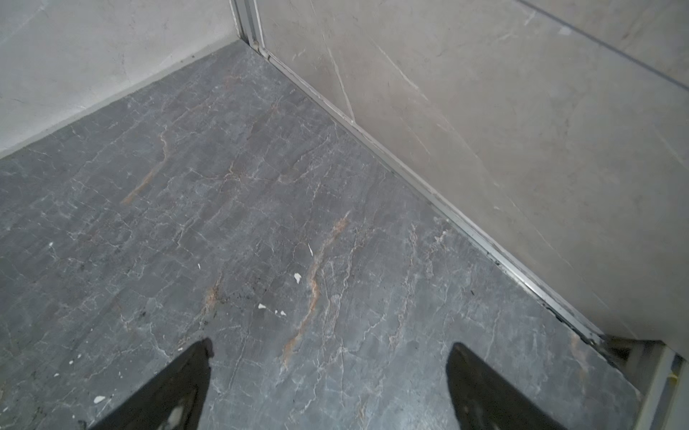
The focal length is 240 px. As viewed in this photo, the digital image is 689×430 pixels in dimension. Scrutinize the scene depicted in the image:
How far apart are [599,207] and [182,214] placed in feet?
1.456

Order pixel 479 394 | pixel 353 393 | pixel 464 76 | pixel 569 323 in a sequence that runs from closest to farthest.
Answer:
pixel 479 394, pixel 353 393, pixel 464 76, pixel 569 323

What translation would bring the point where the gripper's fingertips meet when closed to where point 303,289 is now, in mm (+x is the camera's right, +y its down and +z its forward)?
(-30, 28, 171)

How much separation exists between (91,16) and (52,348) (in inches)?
15.18

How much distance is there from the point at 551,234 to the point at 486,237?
0.225 ft

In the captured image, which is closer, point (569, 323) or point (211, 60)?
point (569, 323)

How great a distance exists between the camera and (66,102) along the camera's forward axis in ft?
1.154

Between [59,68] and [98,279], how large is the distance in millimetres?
287

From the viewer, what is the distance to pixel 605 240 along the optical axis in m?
0.243

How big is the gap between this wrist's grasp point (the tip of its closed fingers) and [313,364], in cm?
17.0

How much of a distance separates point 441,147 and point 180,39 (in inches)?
17.65

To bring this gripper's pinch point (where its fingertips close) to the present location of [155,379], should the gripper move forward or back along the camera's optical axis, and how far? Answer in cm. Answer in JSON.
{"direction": "back", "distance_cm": 2.2}

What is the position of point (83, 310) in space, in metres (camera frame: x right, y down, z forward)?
(-0.259, 0.094, 0.251)

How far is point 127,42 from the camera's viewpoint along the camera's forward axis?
361mm

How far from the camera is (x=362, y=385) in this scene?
23.2 centimetres

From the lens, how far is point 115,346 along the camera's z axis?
23.9 centimetres

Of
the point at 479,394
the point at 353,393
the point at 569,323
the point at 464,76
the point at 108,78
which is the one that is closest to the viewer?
the point at 479,394

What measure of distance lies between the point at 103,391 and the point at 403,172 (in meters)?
0.414

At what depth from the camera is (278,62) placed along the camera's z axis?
44.3 centimetres

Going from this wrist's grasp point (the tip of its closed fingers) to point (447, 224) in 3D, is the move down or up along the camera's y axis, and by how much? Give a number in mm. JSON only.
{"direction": "up", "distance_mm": 37}

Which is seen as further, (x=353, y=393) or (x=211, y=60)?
(x=211, y=60)

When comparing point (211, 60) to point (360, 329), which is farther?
point (211, 60)

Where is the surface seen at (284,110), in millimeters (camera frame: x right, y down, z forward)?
(-72, -147, 367)

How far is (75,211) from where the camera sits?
0.293 m

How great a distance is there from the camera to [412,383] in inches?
9.23

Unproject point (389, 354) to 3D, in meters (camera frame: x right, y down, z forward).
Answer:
(0.058, 0.134, 0.243)

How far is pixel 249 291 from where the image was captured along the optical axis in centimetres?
26.3
